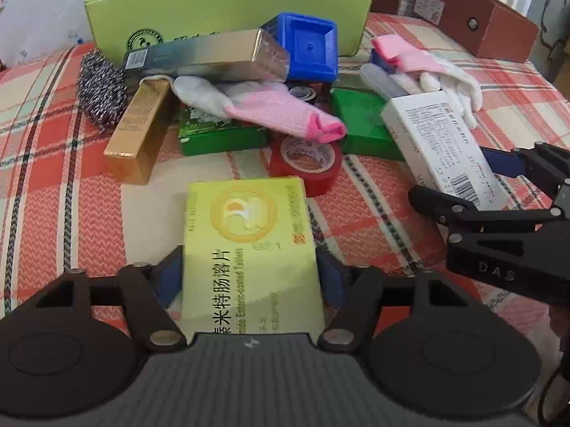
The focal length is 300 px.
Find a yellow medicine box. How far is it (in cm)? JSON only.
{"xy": [251, 245], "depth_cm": 13.7}
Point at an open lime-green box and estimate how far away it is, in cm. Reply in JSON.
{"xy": [227, 4], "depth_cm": 22.9}
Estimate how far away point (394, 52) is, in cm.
25.7
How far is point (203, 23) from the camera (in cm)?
24.0
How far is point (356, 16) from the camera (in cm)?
26.4
